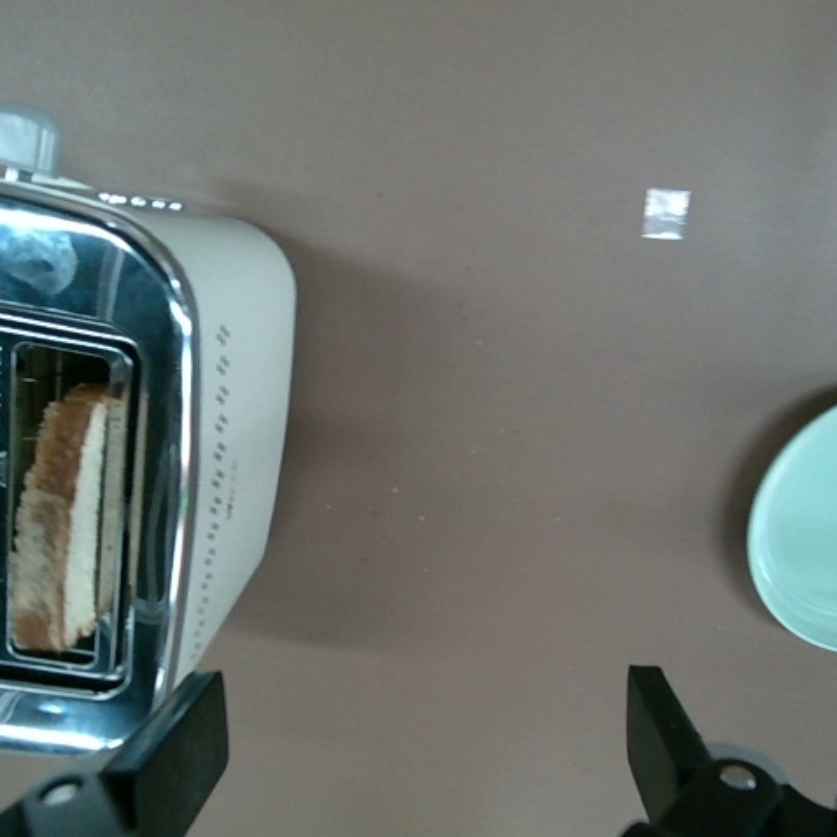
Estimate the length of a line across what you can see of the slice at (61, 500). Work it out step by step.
Actual size ≈ 9.5 cm
Edges: (56, 649), (66, 394)
Size in the image = √((66 - 56)² + (649 - 394)²) = 255 px
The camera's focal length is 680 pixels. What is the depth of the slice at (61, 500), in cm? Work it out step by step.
Depth = focal length × actual size / size in the image = 680 × 9.5 / 255 = 25.3 cm
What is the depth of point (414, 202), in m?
0.418
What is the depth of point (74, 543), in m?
0.242
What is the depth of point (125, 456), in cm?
26.4
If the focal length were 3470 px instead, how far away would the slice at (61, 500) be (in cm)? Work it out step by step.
Depth = focal length × actual size / size in the image = 3470 × 9.5 / 255 = 129.3 cm
